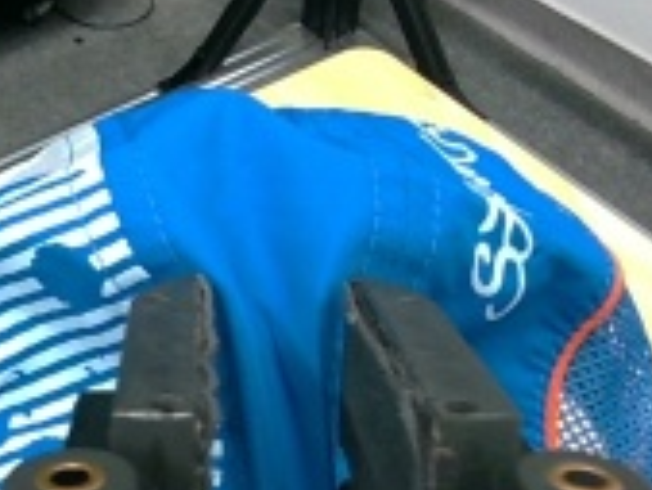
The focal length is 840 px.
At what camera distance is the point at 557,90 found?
1.664 meters

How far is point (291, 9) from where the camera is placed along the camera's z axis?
70.54 inches

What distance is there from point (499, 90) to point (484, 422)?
5.372 ft

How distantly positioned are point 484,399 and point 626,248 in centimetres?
46.9

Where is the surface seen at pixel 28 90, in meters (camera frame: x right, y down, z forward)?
(-0.556, -0.290, 1.524)

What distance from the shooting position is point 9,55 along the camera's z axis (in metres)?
1.591

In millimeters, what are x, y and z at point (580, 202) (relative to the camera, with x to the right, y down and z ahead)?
(154, -25, 547)

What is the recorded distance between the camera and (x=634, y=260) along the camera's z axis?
1.679 feet

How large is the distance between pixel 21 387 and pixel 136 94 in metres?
1.479

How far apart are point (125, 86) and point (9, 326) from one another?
149.5 cm

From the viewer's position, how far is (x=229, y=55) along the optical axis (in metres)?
1.654

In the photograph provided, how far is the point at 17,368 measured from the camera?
127 millimetres

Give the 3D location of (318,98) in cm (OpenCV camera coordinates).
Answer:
(-0.7, -10.2, 59.7)

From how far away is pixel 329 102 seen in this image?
59.3 cm

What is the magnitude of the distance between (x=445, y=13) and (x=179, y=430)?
72.45 inches

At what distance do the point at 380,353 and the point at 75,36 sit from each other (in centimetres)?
169.8

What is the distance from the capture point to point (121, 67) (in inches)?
62.72

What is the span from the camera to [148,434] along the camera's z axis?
7.2 cm
